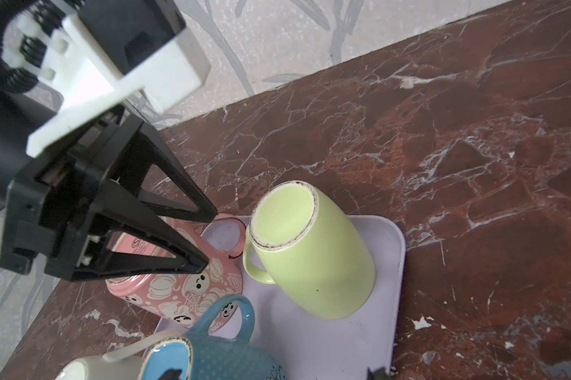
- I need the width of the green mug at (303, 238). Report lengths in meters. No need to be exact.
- 0.07 m
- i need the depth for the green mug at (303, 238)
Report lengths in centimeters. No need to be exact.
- 18 cm
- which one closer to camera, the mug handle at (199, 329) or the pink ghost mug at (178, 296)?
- The mug handle
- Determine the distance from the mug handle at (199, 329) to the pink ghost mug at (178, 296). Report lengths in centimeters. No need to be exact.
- 6 cm
